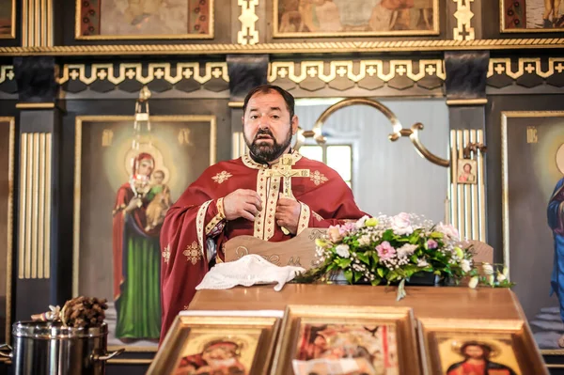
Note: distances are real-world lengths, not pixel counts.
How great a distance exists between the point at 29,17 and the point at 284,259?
5.15 m

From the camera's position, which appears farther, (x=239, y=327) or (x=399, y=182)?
(x=399, y=182)

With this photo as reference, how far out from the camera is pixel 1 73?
25.1 feet

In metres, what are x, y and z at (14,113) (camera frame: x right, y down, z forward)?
(-2.55, -0.71, 7.63)

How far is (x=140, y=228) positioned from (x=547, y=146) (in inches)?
151

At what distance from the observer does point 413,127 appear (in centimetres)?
766

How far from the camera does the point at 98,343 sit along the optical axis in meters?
3.83

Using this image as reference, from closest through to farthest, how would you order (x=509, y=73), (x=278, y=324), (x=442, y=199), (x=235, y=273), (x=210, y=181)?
(x=278, y=324) < (x=235, y=273) < (x=210, y=181) < (x=509, y=73) < (x=442, y=199)

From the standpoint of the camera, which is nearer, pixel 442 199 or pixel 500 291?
pixel 500 291

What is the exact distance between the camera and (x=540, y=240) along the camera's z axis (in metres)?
7.21

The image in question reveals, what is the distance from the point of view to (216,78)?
750 cm

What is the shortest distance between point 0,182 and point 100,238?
1099 millimetres

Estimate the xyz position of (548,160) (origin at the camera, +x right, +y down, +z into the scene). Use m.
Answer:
(2.44, -0.25, 7.31)

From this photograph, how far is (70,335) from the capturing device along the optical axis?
3.76 meters

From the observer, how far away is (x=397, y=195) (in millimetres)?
11852

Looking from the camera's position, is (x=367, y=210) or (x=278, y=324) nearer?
(x=278, y=324)

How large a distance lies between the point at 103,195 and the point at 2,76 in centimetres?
152

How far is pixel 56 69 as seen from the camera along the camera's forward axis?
7508 mm

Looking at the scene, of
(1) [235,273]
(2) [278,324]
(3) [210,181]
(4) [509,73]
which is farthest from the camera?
(4) [509,73]

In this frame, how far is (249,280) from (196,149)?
4583mm

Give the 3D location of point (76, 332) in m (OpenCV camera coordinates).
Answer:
(-0.97, 0.68, 3.77)

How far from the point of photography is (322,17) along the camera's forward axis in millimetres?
7527

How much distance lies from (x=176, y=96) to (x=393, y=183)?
5172 mm
